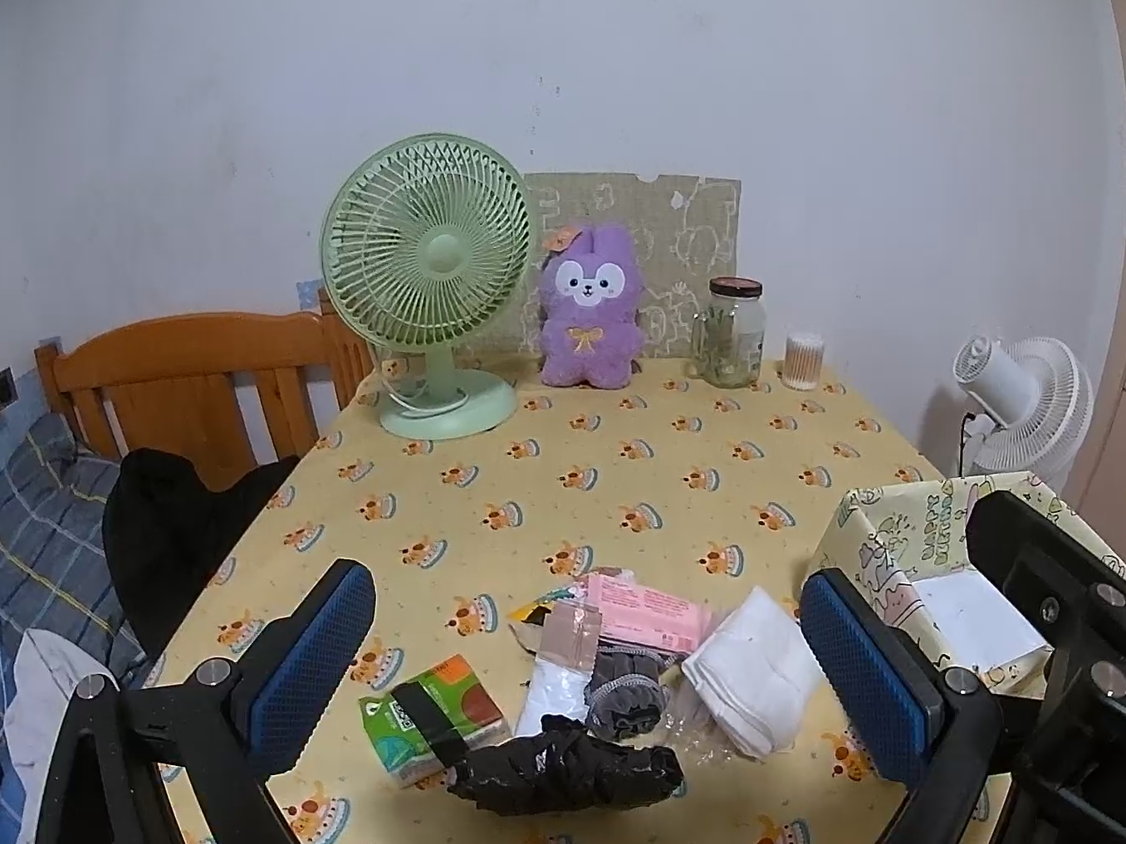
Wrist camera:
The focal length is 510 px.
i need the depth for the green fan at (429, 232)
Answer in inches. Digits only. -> 16.3
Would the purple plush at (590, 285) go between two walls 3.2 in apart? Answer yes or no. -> No
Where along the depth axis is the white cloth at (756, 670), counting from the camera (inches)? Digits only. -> 9.1
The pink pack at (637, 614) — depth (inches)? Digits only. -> 11.0
